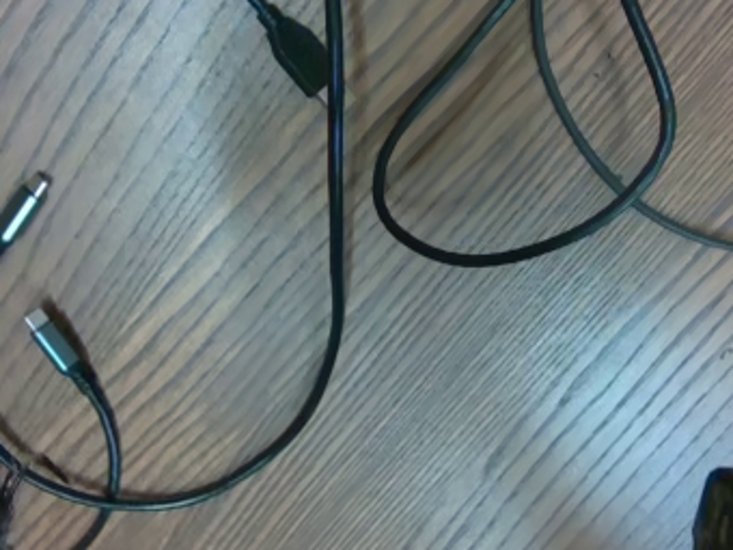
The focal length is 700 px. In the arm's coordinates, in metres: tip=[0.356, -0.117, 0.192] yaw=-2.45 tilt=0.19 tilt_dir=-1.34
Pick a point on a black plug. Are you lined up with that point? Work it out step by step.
Black plug: pixel (298, 55)
Where the gripper would land: (322, 204)
Offset right in the image ~ -0.008 m
Offset up in the image ~ 0.059 m
Image right, in the arm's axes = (cos(yaw), sin(yaw)) = (cos(-2.45), sin(-2.45)) = (-0.770, -0.638)
Image up, in the arm's axes = (-sin(yaw), cos(yaw)) = (0.638, -0.770)
Move = offset right * image right + offset up * image up = -0.008 * (-0.770, -0.638) + 0.059 * (0.638, -0.770) = (0.044, -0.040) m
Target = tip + move = (0.356, -0.117) + (0.044, -0.040) = (0.400, -0.157) m
Length of the move = sqrt(0.044**2 + (-0.040)**2) = 0.059 m
Lined up (within 0.02 m)? 0.059 >= 0.02, so no
